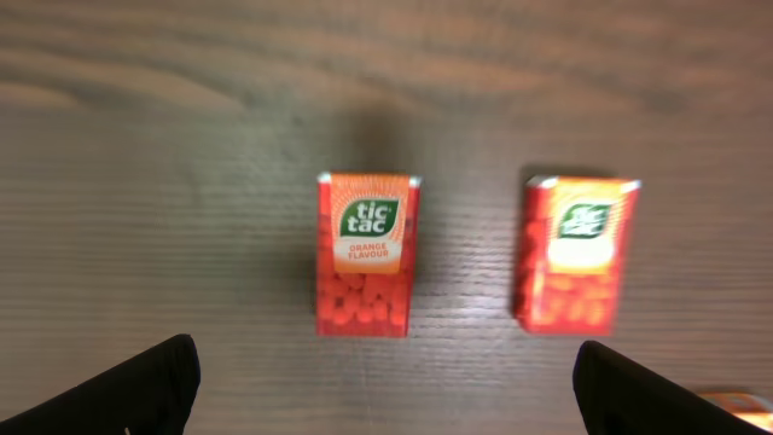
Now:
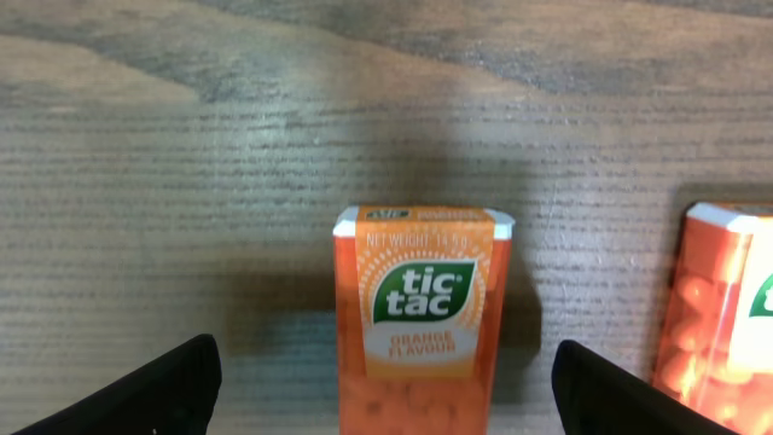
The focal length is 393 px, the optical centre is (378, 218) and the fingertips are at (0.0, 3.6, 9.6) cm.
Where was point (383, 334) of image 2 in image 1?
[345, 244]
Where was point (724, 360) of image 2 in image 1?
[548, 268]
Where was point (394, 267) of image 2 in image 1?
[352, 201]
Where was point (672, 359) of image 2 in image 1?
[527, 277]
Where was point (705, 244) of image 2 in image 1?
[535, 198]
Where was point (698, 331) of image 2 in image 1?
[536, 253]
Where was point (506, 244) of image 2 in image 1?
[416, 190]
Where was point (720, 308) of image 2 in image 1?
[544, 234]
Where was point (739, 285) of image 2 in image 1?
[551, 219]
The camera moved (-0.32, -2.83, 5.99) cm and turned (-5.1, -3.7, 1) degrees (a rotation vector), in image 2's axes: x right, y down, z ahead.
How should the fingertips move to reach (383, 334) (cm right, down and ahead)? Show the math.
Match in image 1: (345, 244)
Lens distortion: small
With the camera's turn undone = (345, 244) rotated by (5.1, 3.7, -1) degrees = (371, 209)
Parallax in y = 209 - 334 = -125 px
Pixels from centre = 209 - 218 = -9 px
Depth = (focal length * move down - pixels from centre * move ahead) / parallax = (393 * (-2.83) - (-9) * 5.99) / (-125) = (-1112.19 - (-53.91)) / (-125) = -1058.28 / (-125) = 8.5 cm
Right of the camera = (x - centre x) * depth / focal length = (383 - 378) * 8.5 / 393 = 0.1 cm
Down from the camera = (y - centre y) * depth / focal length = (334 - 218) * 8.5 / 393 = 2.5 cm
Offset = (right, down, depth) - fingertips = (0.1, 2.5, 8.5) - (0.0, 3.6, 9.6) = (0.1, -1.1, -1.1) cm
Between the fingers? maybe
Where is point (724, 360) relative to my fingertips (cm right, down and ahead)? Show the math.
Match in image 1: (548, 268)
Lens distortion: small
With the camera's turn undone = (548, 268) rotated by (5.1, 3.7, -1) degrees = (578, 230)
Parallax in x = 578 - 724 = -146 px
Pixels from centre = 578 - 378 = 200 px
Depth = (focal length * move right - pixels from centre * move ahead) / parallax = (393 * (-0.32) - 200 * 5.99) / (-146) = (-125.76 - 1198) / (-146) = -1323.76 / (-146) = 9.1 cm
Right of the camera = (x - centre x) * depth / focal length = (724 - 378) * 9.1 / 393 = 8.0 cm
Down from the camera = (y - centre y) * depth / focal length = (360 - 218) * 9.1 / 393 = 3.3 cm
Offset = (right, down, depth) - fingertips = (8.0, 3.3, 9.1) - (0.0, 3.6, 9.6) = (8.0, -0.3, -0.5) cm
Between the fingers? no
